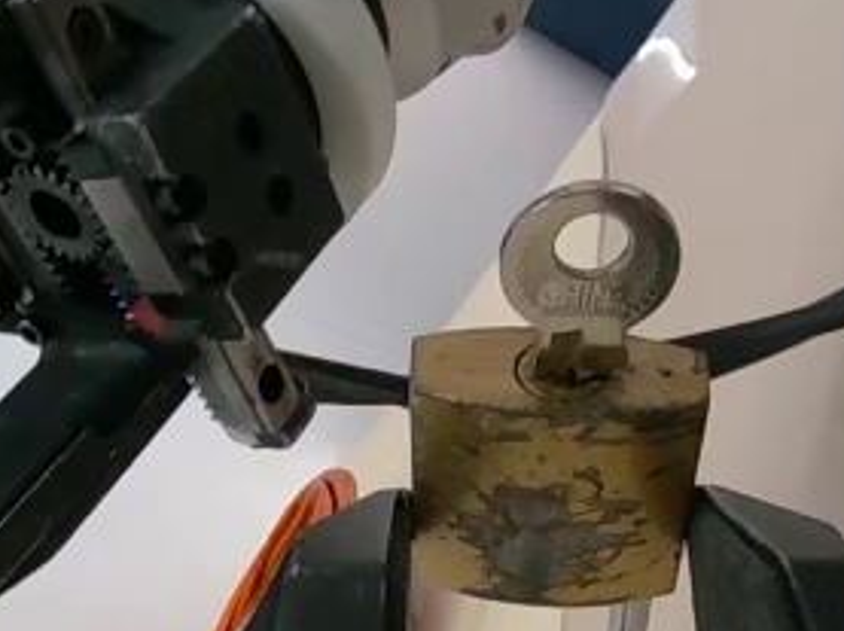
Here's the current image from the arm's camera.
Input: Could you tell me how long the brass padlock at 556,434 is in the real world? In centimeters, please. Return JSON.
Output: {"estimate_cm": 3.6}
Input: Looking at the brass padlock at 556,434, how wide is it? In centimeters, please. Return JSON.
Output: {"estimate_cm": 2.5}
